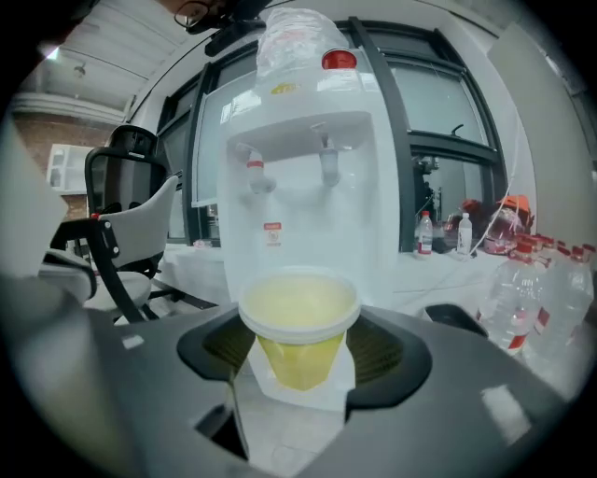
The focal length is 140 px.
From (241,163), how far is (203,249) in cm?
98.8

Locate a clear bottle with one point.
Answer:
[301,38]

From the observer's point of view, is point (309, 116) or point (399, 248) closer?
point (309, 116)

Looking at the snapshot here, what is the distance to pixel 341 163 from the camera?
0.21 meters

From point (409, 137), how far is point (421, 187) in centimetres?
38.7

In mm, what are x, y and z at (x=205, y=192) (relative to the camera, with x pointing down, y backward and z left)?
(-400, -1113, 867)

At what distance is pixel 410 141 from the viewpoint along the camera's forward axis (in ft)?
2.00

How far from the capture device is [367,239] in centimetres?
20.6

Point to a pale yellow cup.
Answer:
[301,328]

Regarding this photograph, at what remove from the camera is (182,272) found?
2.657ft

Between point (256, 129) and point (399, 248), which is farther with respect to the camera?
point (399, 248)

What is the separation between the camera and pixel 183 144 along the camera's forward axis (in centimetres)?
114.8

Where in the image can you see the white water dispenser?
(299,215)

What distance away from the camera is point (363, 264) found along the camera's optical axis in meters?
0.21

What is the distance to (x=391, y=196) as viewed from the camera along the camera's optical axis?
0.17 metres

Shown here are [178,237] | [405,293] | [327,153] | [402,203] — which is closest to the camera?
[327,153]

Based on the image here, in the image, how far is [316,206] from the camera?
22.5 cm

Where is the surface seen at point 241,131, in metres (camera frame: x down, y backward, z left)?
(-0.187, -0.204, 0.105)

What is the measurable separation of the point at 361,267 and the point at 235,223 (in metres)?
0.23

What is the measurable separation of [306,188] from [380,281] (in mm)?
188
